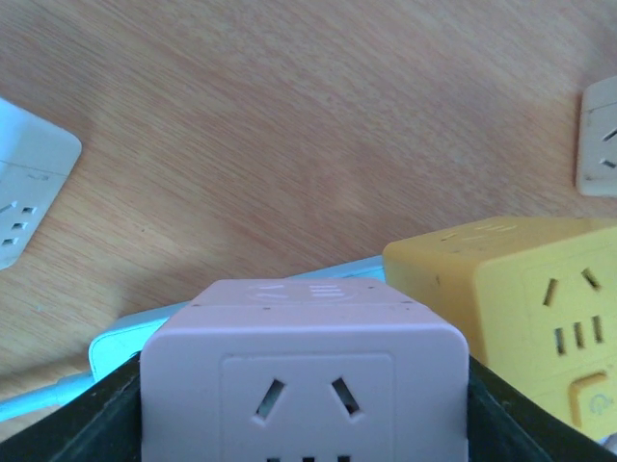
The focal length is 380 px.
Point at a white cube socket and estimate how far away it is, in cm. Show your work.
Position in the image: (273, 370)
Edge pixels: (141, 370), (468, 370)
Apparent span = 468 − 141 = 327 px
Physical span ≈ 6.0 cm
Depth = focal length × physical span / apparent span = 380 × 6.0 / 327 = 7.0 cm
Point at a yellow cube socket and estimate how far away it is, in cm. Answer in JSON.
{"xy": [525, 286], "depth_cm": 9.9}
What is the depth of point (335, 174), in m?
0.175
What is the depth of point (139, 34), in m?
0.155
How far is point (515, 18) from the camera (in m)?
0.190
